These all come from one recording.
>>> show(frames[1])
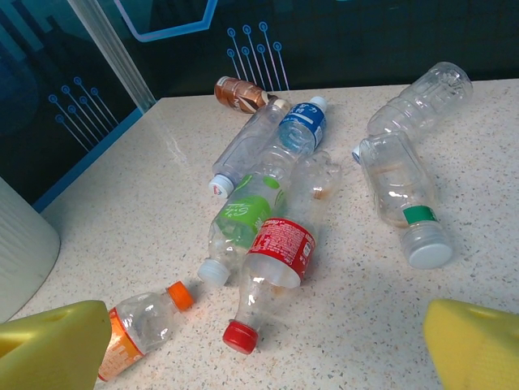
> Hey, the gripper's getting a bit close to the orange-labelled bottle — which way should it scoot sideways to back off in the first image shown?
right
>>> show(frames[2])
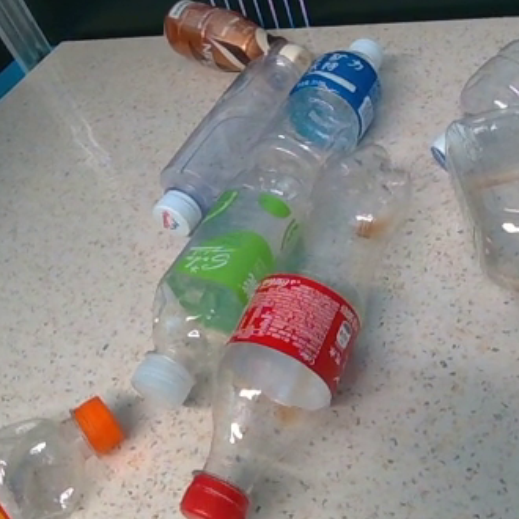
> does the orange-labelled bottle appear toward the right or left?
left
